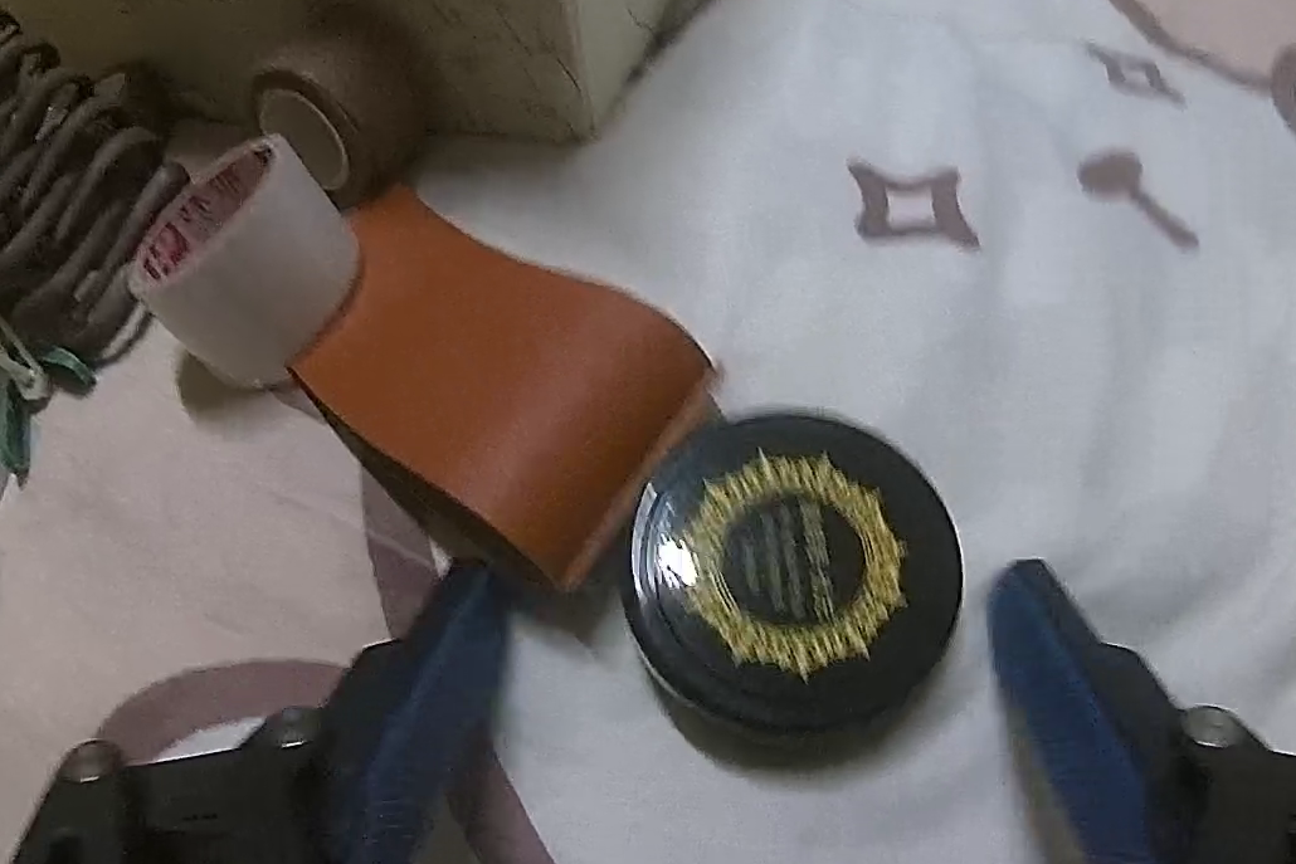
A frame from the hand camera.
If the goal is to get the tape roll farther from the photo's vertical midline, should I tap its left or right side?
right
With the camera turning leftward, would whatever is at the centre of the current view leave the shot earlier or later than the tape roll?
earlier
